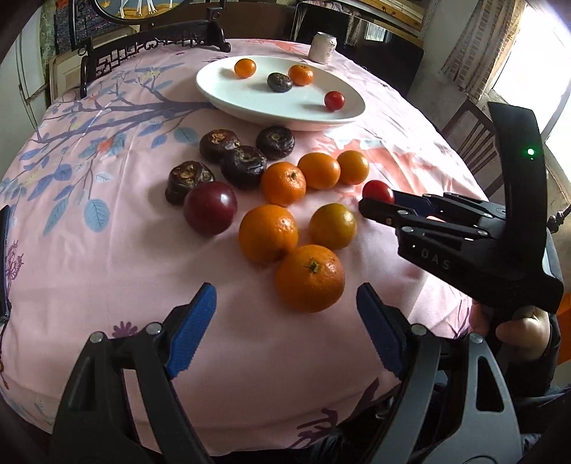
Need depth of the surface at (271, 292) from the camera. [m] 0.144m
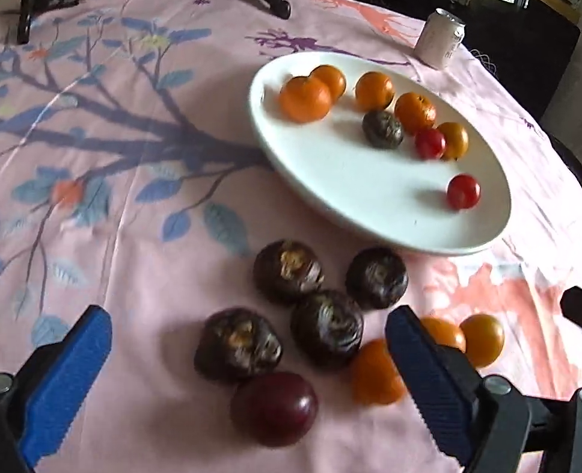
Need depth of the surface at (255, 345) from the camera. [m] 0.176m
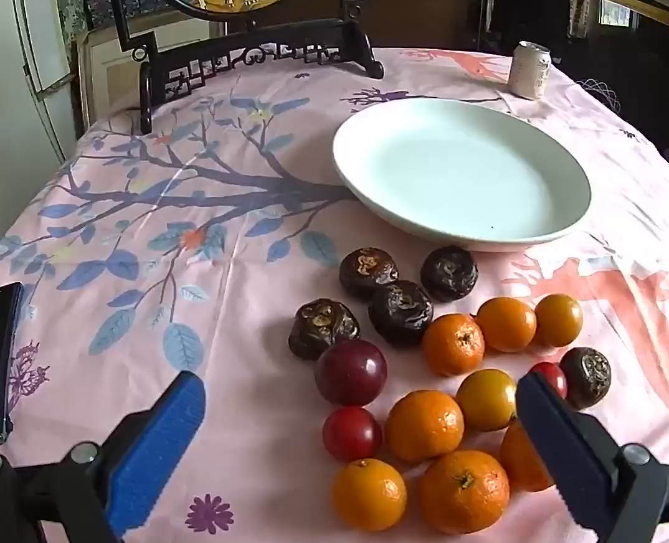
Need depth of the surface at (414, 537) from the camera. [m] 0.154m
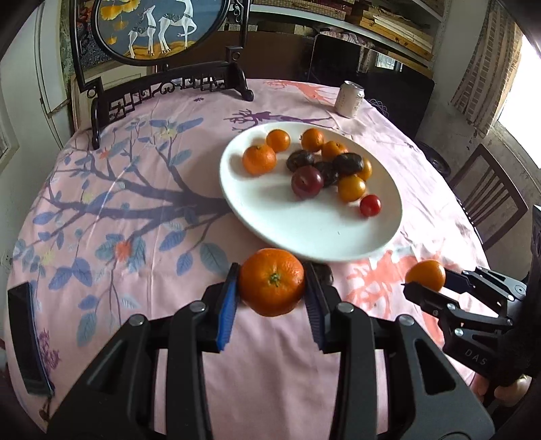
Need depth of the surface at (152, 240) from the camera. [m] 0.205m
